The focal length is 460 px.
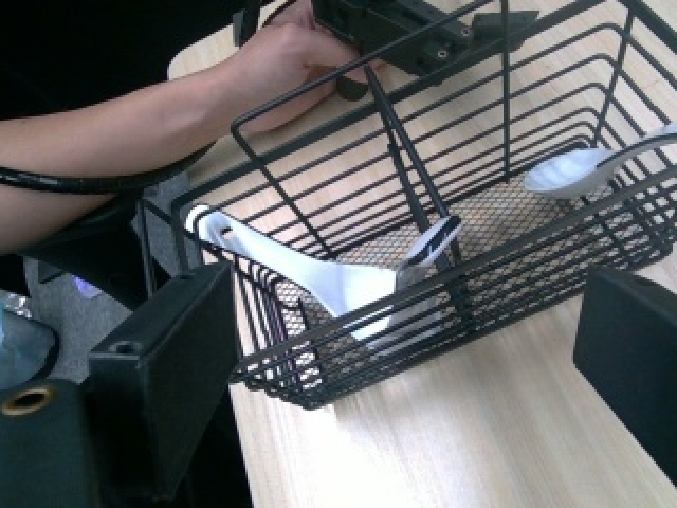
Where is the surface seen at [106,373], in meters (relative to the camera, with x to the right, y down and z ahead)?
(-0.031, 0.016, 0.064)

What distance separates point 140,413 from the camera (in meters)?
0.065

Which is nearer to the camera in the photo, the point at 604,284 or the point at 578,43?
the point at 604,284

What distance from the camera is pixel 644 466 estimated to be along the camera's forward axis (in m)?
0.211

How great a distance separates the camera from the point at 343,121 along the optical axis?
191 millimetres

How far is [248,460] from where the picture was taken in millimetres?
275

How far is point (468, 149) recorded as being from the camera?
31.1 centimetres

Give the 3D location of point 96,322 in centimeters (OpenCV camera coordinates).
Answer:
(-63.7, 18.2, 124.1)

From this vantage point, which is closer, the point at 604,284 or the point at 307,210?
the point at 604,284

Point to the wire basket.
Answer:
[591,227]

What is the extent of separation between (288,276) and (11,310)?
1.242 m

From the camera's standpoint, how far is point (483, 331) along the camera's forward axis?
9.05 inches

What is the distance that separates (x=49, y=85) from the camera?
1.196 metres

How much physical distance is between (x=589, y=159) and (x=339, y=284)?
0.454 feet

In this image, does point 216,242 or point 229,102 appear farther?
point 229,102

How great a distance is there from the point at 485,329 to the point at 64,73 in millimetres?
1309

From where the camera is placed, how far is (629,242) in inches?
9.46

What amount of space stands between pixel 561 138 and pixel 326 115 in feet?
0.570
